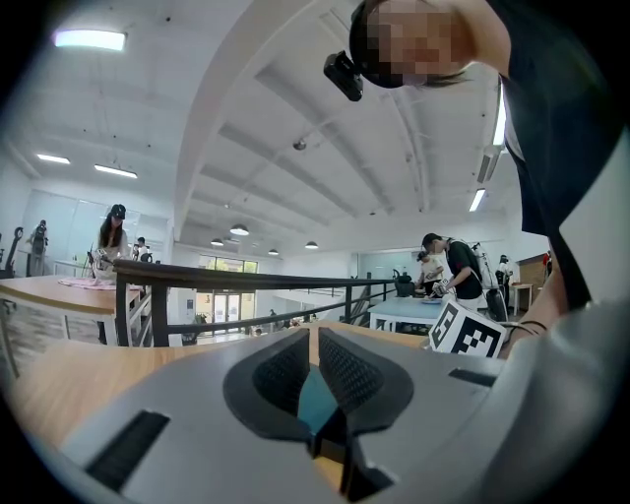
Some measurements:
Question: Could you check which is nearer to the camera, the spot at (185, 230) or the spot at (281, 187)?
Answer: the spot at (281, 187)

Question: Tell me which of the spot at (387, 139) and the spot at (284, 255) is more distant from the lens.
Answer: the spot at (284, 255)

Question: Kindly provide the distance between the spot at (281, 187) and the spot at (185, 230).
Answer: 5.26 m

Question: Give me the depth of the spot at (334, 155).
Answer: 3.16 m

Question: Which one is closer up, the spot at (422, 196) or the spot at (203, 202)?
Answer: the spot at (422, 196)

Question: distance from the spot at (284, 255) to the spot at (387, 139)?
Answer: 7.07 m

